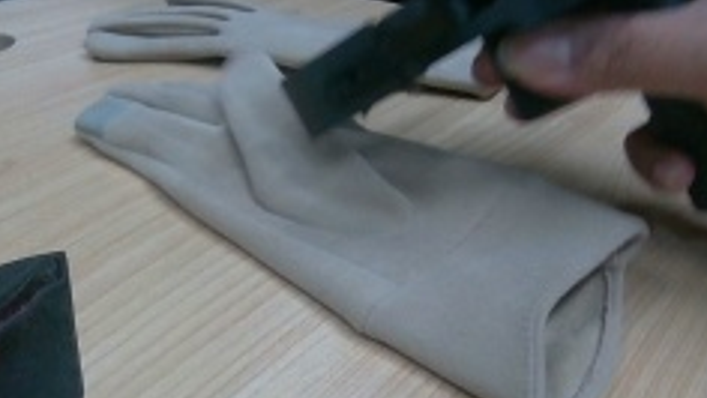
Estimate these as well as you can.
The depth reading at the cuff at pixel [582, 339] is 190mm.
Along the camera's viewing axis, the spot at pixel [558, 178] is 277mm out.
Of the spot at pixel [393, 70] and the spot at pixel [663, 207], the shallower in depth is the spot at pixel [393, 70].
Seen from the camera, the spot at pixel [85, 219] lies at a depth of 239mm.
